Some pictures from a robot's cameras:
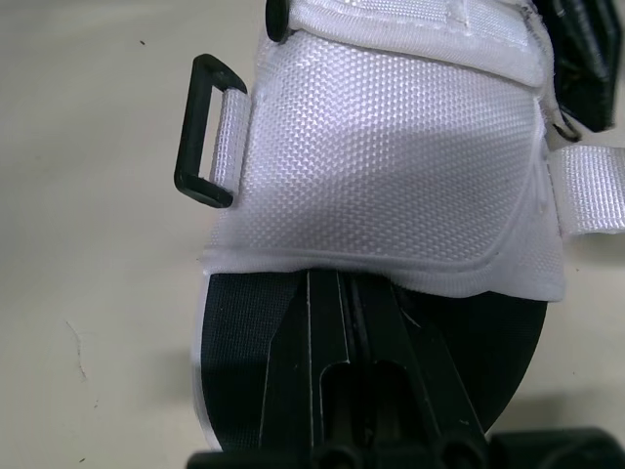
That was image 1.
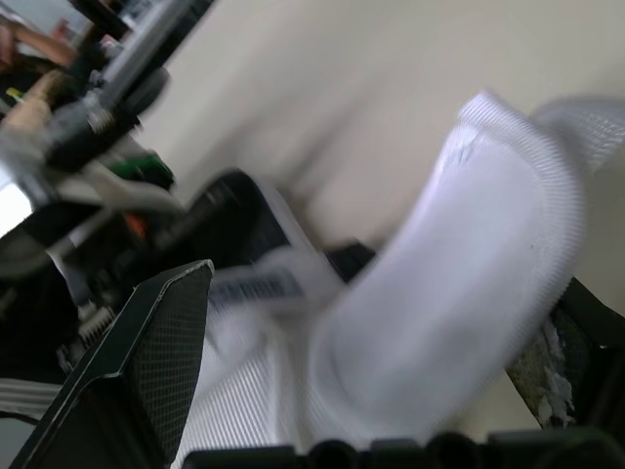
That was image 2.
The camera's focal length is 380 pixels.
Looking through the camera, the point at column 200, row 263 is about 9.7 centimeters away.
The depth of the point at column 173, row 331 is 7.6 centimeters.
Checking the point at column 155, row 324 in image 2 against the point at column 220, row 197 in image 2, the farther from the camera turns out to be the point at column 220, row 197 in image 2.
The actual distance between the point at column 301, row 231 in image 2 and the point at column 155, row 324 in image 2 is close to 12.0 centimeters.
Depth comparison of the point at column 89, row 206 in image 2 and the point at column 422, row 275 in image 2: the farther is the point at column 89, row 206 in image 2.
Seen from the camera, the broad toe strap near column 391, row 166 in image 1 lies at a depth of 8.0 centimeters.
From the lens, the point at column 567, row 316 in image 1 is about 10.9 centimeters away.
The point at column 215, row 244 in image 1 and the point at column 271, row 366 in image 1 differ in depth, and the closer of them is the point at column 271, row 366 in image 1.
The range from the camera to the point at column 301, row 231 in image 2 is 18.6 centimeters.
